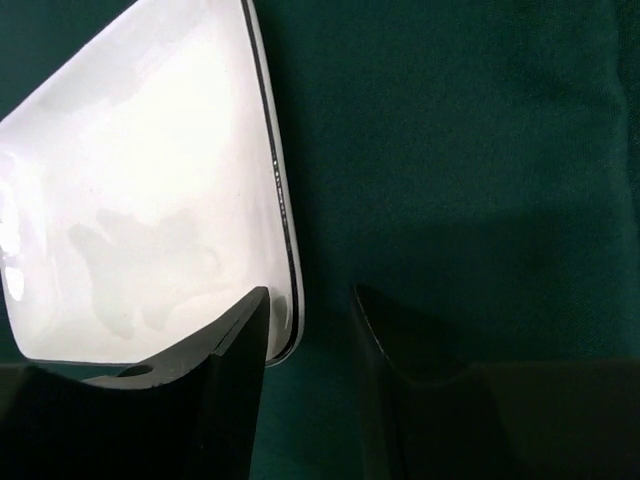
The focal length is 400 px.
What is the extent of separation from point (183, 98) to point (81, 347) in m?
0.163

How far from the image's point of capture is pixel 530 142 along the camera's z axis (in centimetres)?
11.3

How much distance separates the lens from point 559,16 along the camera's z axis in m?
0.107

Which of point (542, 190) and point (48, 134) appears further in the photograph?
point (48, 134)

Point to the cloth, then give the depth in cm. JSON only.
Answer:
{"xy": [450, 149], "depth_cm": 12.7}

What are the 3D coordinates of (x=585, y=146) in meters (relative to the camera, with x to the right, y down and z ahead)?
(0.071, -0.026, 0.106)

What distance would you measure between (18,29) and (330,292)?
1.016 feet

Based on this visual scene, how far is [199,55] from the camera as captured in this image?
161 millimetres

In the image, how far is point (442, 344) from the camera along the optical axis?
0.440 feet

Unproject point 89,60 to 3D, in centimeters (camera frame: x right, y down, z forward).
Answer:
(-11.5, -9.0, 19.3)

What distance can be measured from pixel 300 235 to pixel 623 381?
13.6 cm

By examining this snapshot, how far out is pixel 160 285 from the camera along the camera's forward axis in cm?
19.3

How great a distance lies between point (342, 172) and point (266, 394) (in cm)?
10.6

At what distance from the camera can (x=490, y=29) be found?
0.386 feet

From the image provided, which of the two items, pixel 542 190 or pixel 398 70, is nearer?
pixel 542 190

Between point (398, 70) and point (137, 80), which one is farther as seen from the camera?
point (137, 80)

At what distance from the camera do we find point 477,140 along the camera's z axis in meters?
0.122

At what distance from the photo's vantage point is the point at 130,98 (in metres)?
0.187
